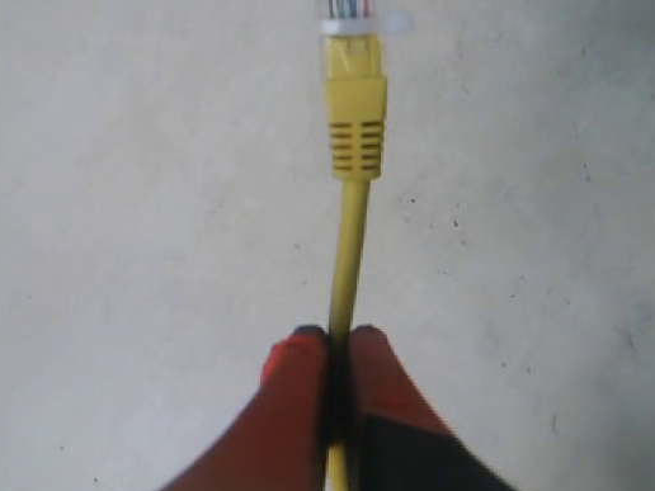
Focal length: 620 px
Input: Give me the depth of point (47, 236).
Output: Approximately 262 mm
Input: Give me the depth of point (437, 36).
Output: Approximately 227 mm
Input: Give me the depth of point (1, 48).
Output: Approximately 266 mm
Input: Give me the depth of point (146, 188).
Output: Approximately 252 mm
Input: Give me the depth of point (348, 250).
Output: Approximately 113 mm
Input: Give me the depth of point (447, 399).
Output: Approximately 231 mm
